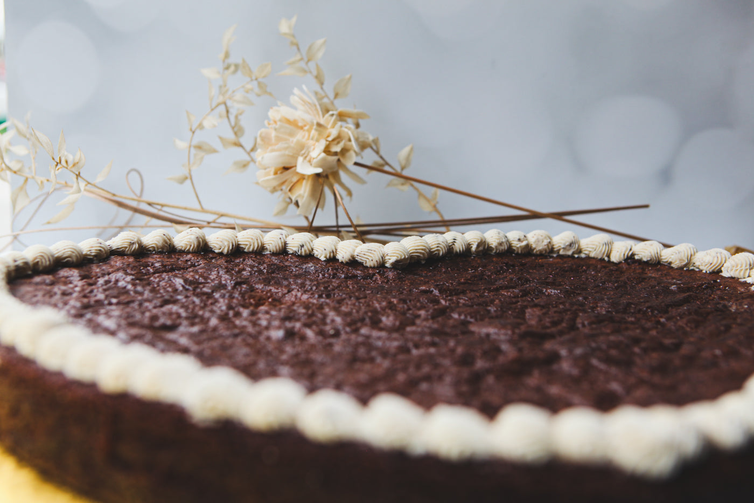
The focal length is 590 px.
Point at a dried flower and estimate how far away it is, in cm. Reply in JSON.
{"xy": [308, 150], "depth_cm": 25.7}
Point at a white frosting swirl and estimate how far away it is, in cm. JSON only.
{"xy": [644, 442], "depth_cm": 13.1}
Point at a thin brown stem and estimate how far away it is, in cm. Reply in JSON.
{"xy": [505, 204], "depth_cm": 26.9}
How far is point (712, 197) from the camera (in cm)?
35.3
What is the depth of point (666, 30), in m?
0.334
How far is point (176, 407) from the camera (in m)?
0.144
